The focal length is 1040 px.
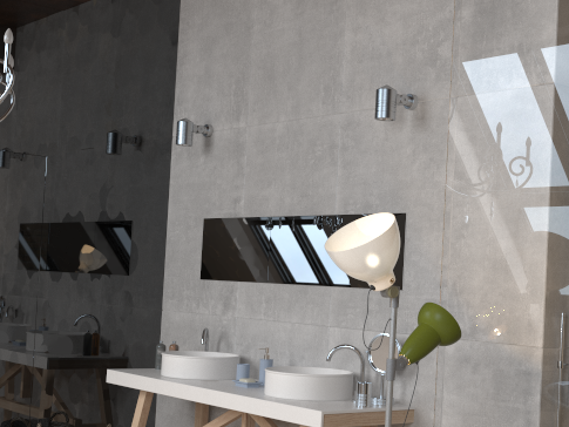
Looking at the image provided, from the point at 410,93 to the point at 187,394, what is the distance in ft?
6.33

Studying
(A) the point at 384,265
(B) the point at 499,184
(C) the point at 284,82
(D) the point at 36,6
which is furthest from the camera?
(D) the point at 36,6

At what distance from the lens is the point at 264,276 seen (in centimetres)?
596

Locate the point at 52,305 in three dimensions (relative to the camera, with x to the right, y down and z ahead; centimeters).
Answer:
(-139, 56, 642)

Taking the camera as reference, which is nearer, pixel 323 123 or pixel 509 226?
pixel 509 226

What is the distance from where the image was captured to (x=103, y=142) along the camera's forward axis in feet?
21.8

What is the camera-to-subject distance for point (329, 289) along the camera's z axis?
5488 mm

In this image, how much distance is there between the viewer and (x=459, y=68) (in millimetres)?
3957

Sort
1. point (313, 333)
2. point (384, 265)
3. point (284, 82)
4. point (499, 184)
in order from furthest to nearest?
point (284, 82), point (313, 333), point (499, 184), point (384, 265)

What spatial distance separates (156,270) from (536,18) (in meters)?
3.77

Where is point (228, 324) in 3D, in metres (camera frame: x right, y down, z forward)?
(-0.33, 0.66, 6.23)

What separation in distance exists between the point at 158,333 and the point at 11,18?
2134 millimetres

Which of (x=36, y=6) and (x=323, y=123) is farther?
(x=36, y=6)

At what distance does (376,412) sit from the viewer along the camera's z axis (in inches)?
187

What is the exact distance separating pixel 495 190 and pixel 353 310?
1.72m

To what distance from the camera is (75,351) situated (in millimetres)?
6504

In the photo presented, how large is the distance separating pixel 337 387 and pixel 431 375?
0.47 metres

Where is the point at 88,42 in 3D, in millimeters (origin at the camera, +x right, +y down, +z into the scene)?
(-1194, -1047, 6601)

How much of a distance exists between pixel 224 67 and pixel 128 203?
107 centimetres

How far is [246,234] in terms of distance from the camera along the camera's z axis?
6.13 m

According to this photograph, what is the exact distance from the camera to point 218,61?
6550mm

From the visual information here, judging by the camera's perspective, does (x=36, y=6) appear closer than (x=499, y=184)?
No

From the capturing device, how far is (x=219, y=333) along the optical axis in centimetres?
629
